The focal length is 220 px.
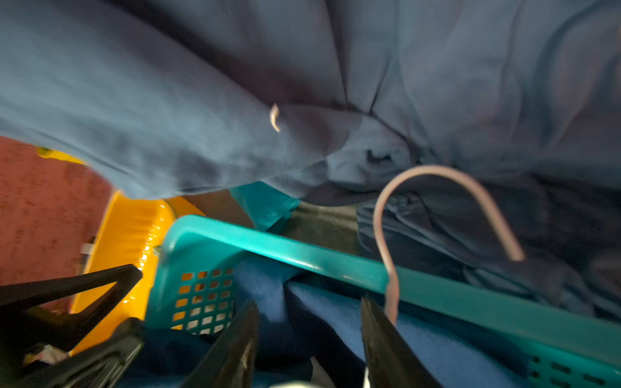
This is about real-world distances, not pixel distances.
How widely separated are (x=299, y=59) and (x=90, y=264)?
0.393 metres

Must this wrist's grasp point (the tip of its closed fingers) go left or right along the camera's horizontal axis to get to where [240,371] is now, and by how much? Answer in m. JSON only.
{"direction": "left", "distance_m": 0.023}

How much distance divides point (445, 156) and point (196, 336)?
22.9 centimetres

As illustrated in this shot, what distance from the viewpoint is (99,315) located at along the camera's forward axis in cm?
17.1

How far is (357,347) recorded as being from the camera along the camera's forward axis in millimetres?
152

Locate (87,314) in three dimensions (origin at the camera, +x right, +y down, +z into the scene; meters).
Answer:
(-0.172, 0.091, 0.170)

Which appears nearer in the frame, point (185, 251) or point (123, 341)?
point (123, 341)

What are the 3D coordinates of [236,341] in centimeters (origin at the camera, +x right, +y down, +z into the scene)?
(-2.3, 4.6, 7.0)

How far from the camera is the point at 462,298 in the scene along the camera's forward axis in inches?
3.62

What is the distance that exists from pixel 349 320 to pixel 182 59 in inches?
6.58

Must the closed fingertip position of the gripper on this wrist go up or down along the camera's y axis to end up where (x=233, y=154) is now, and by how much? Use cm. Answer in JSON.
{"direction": "up", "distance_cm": 6.5}

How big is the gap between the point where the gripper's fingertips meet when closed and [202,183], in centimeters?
7.3

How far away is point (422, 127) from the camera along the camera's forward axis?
14.8 centimetres

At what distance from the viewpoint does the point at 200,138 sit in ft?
0.283

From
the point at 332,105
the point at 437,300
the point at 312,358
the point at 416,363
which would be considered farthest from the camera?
the point at 312,358

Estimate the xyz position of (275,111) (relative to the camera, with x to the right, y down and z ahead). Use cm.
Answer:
(-1.4, -3.2, 9.5)

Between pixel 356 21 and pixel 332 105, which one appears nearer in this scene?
pixel 356 21

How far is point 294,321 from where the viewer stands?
16.5cm

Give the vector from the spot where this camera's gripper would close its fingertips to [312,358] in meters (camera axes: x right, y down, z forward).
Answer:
(0.004, 0.075, 0.080)

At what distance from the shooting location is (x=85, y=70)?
6.0 cm

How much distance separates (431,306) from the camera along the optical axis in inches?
3.77

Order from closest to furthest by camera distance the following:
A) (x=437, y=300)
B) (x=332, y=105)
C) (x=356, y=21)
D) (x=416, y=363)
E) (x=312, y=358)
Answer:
(x=416, y=363), (x=437, y=300), (x=356, y=21), (x=332, y=105), (x=312, y=358)

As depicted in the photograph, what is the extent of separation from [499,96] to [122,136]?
196 millimetres

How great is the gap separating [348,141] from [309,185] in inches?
1.73

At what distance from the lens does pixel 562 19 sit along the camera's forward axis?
0.404 feet

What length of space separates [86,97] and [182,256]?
0.150 metres

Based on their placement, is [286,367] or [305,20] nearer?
[305,20]
